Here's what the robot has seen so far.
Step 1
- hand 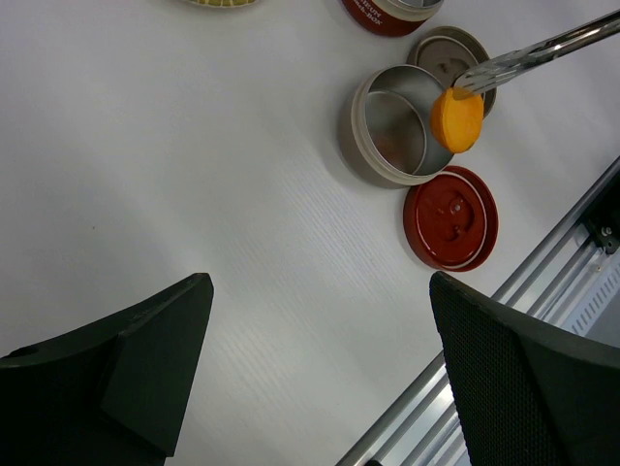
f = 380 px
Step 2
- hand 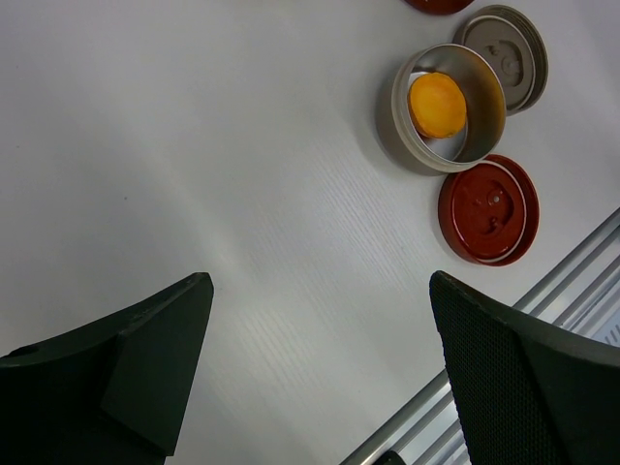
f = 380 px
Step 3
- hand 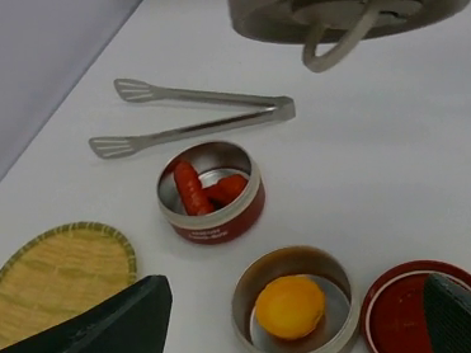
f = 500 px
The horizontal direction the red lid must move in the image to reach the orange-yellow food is left.
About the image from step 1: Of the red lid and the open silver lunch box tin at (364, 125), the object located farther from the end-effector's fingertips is the red lid.
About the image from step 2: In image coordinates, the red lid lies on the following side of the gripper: right.
